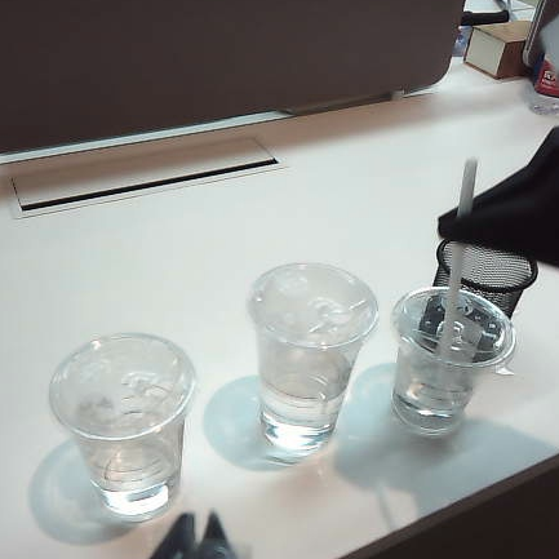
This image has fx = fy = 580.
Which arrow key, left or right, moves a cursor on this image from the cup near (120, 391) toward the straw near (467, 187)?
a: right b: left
a
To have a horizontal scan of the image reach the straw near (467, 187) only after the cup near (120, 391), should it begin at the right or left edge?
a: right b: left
b
